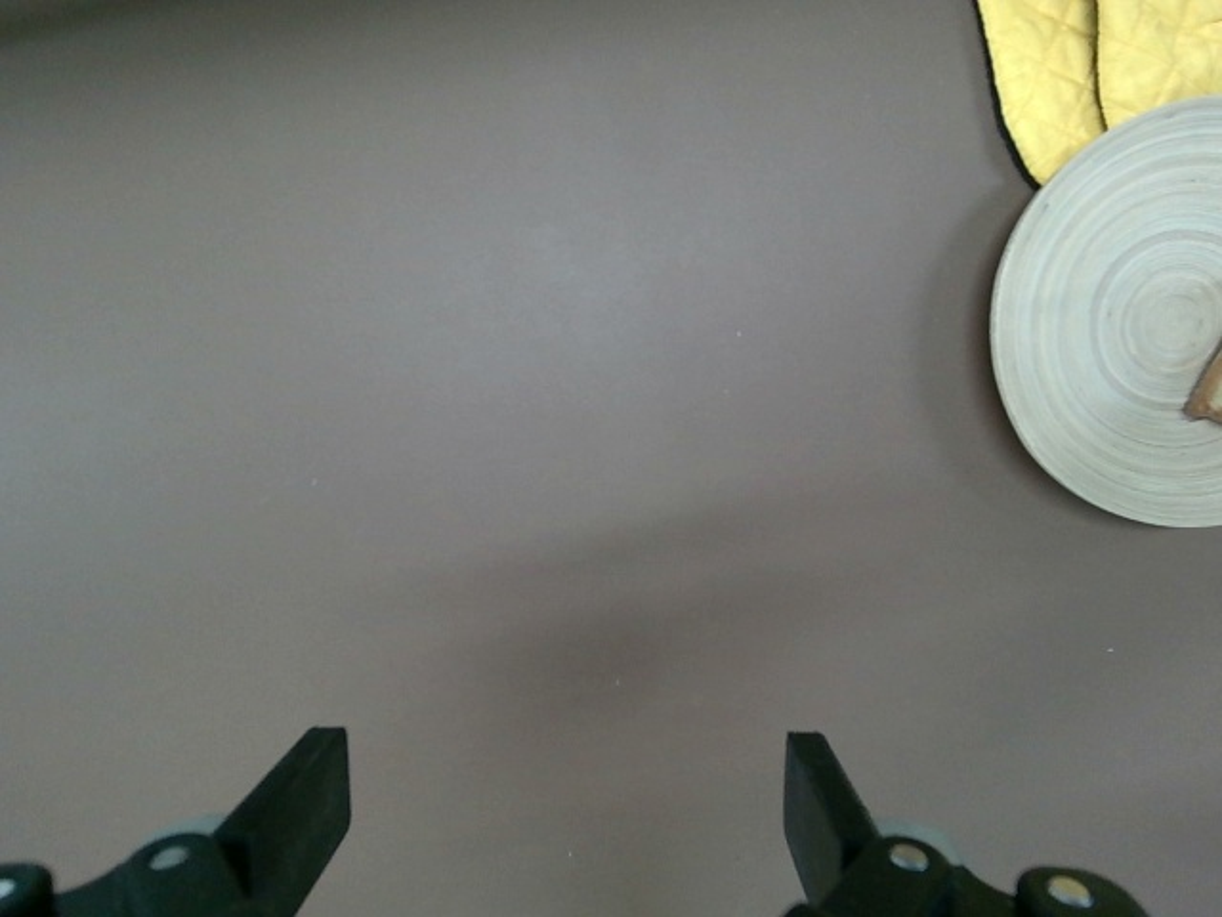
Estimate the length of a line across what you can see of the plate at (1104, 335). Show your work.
Actual size ≈ 26.4 cm
Edge pixels: (1106, 134), (1106, 509)
Size in pixels = 509 − 134 = 375 px
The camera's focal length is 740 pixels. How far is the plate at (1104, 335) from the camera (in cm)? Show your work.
Distance = focal length × actual size / size in pixels = 740 × 26.4 / 375 = 52.1 cm
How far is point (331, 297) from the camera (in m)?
0.541
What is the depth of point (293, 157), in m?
0.531
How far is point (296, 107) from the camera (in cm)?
52.7
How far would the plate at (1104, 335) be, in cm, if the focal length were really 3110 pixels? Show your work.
Distance = focal length × actual size / size in pixels = 3110 × 26.4 / 375 = 218.9 cm
